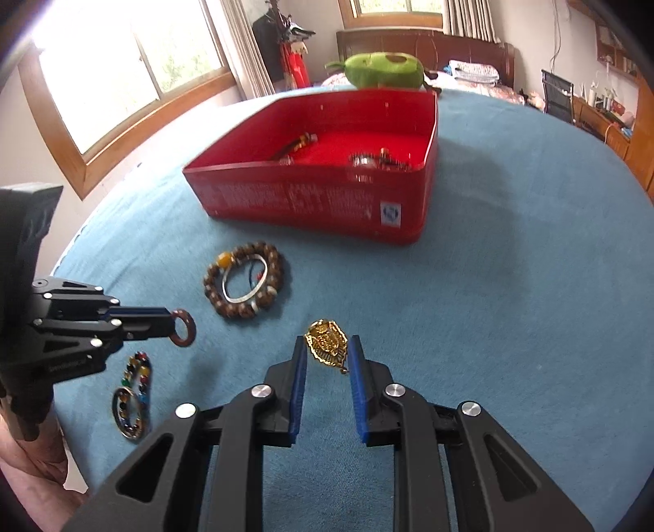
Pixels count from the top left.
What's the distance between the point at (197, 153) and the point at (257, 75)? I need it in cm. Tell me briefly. Looks like 177.5 cm.
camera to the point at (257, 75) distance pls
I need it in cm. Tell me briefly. About 150.7 cm.
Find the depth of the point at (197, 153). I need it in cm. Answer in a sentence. It's about 44.5 cm away.
